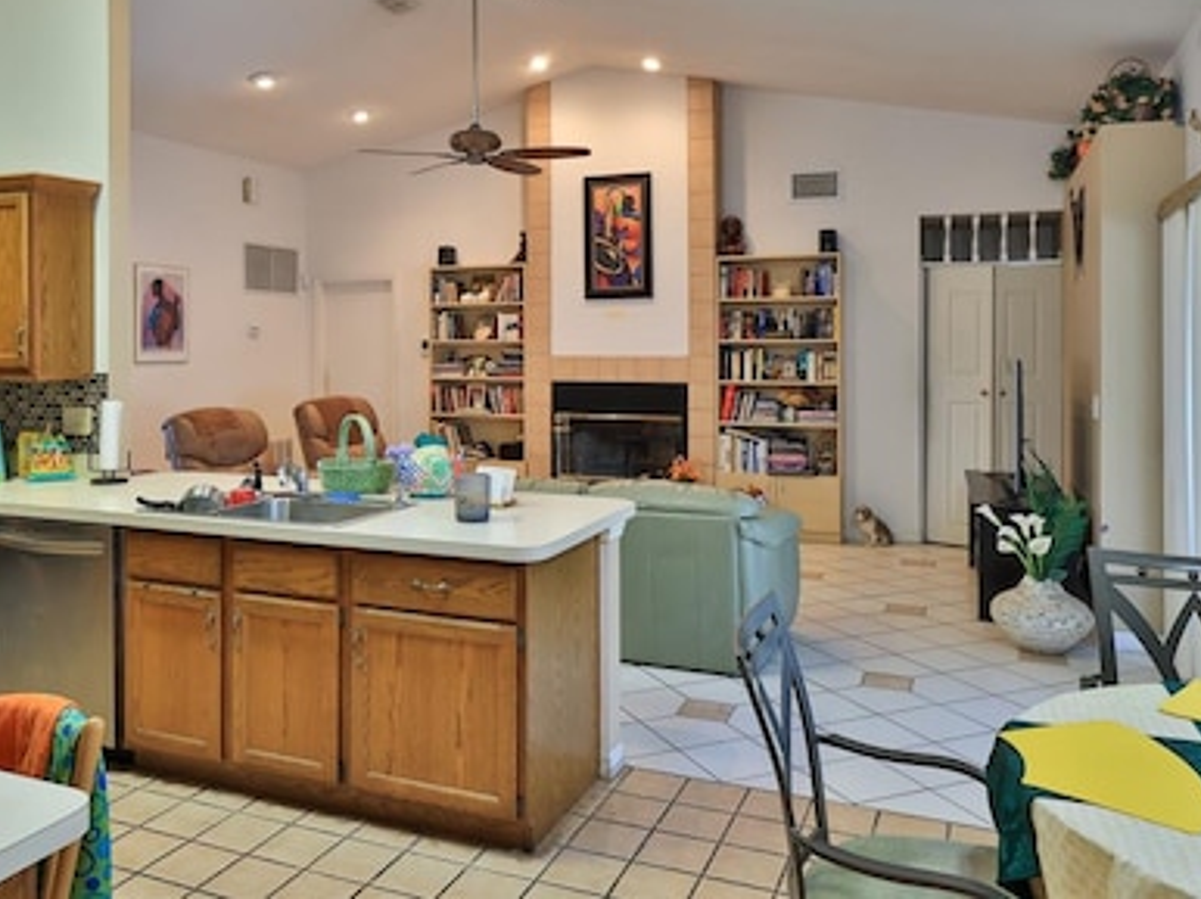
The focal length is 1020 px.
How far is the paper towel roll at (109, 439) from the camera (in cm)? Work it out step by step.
Opposite edges: (110, 397), (111, 473)
Actual size ≈ 29.9 cm
Size in the image = √((111 − 110)² + (473 − 397)²) = 76 px
Depth = focal length × actual size ÷ size in the image = 1020 × 29.9 ÷ 76 = 401.3 cm
